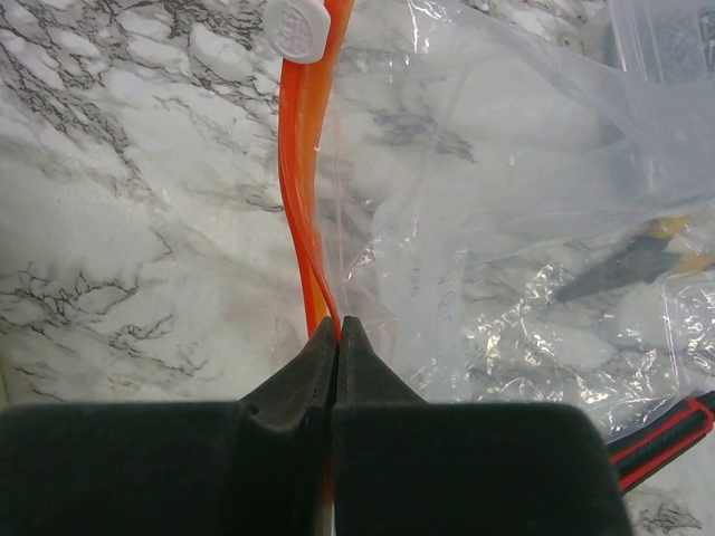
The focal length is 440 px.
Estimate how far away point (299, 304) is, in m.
0.257
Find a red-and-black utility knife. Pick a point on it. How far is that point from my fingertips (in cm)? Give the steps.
Where the fingertips would meet: at (342, 328), depth ≈ 14.9 cm
Red-and-black utility knife: at (665, 429), depth ≈ 28.8 cm
Forward = object depth − fingertip depth = 28.8 − 14.9 = 13.9 cm
Right of the fingertips ≈ 20.9 cm
Down from the fingertips ≈ 8.6 cm
Total distance = √(forward² + right² + down²) = √(13.9² + 20.9² + 8.6²) = 26.5 cm
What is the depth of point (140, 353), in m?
0.239
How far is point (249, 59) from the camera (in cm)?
25.4
